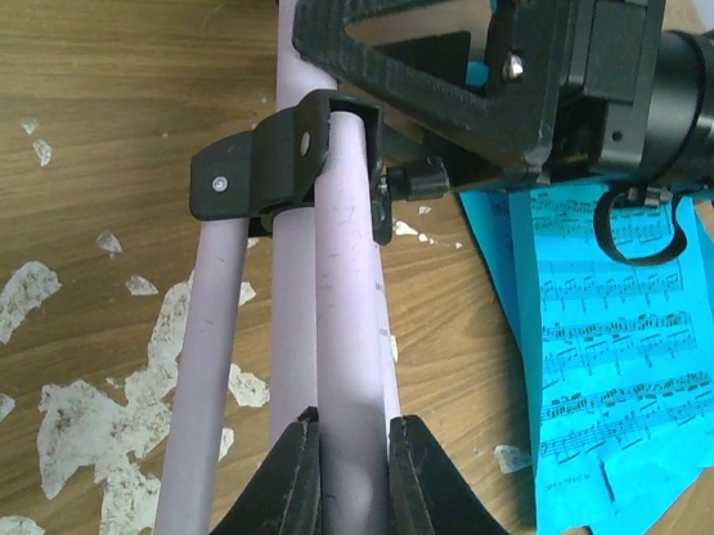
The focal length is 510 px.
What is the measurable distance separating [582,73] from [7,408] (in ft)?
0.63

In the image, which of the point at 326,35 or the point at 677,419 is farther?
the point at 677,419

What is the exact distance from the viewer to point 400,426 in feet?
0.26

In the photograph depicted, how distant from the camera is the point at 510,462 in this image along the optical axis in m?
0.24

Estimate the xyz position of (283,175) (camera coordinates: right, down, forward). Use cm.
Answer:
(-1.7, -2.2, 12.0)

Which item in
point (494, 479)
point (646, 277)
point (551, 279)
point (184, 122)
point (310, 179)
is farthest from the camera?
point (646, 277)

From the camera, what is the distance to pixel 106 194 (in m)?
0.18

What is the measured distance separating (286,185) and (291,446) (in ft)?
0.21

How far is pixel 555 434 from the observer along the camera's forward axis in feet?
0.85

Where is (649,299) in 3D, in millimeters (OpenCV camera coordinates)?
(191, 21, 329)

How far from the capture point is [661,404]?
0.30 metres

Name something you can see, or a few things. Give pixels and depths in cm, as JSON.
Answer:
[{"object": "black plastic bracket", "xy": [274, 169], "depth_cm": 12.1}]

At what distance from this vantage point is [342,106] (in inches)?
4.56

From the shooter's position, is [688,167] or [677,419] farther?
[677,419]

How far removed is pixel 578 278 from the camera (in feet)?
1.01

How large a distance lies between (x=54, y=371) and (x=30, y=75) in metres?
0.11

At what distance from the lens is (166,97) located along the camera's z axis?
8.12 inches
